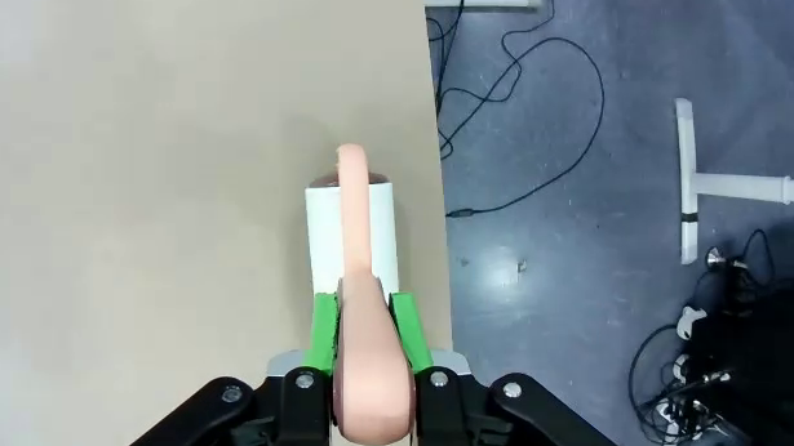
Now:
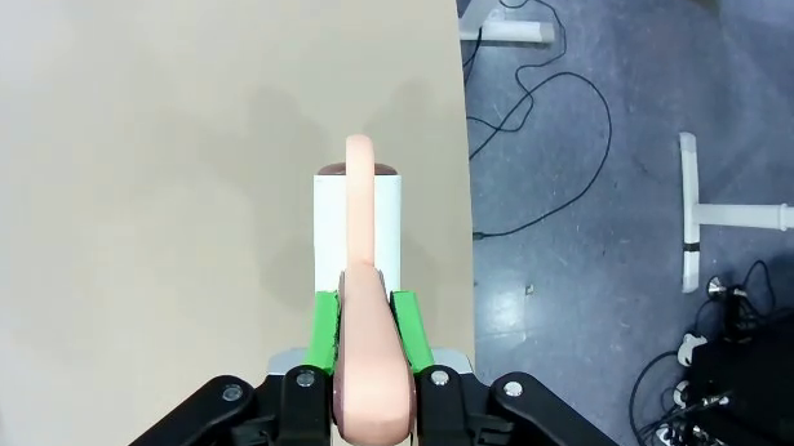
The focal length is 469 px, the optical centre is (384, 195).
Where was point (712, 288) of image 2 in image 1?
[710, 258]
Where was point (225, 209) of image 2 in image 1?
[161, 236]
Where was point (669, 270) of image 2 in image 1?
[666, 242]
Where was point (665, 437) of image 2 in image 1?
[665, 412]
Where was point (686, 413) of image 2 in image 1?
[686, 389]
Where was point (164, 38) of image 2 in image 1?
[85, 41]
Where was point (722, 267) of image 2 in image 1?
[721, 237]
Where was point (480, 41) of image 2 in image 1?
[463, 7]
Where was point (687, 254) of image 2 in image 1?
[685, 225]
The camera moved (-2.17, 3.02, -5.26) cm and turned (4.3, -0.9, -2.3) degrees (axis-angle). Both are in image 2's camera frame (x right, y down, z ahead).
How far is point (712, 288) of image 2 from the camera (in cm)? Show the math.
In image 1: (710, 258)
Lens distortion: too large to triangulate
Estimated depth ≈ 114.0 cm
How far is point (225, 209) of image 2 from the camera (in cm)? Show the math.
In image 1: (161, 236)
Lens distortion: too large to triangulate
Estimated depth ≈ 32.0 cm
